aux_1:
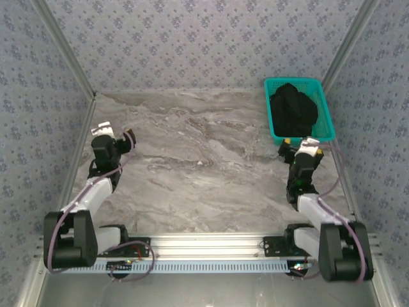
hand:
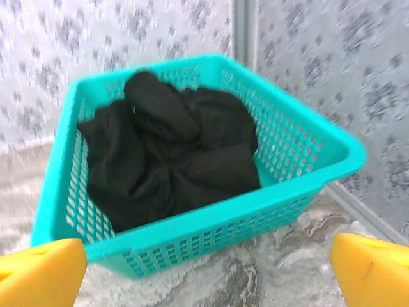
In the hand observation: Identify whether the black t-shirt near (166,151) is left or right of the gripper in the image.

Left

